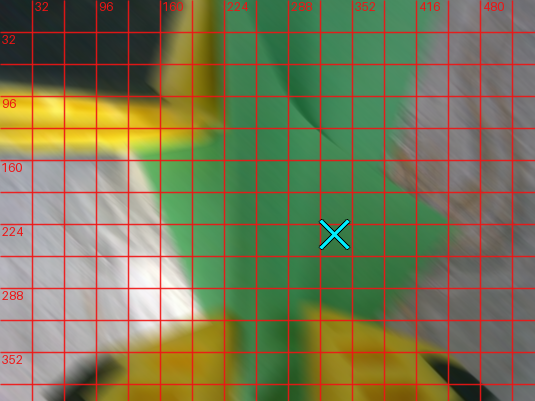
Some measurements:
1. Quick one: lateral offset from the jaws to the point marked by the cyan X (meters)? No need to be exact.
0.02 to the right
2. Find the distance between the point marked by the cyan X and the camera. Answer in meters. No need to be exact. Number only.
0.10
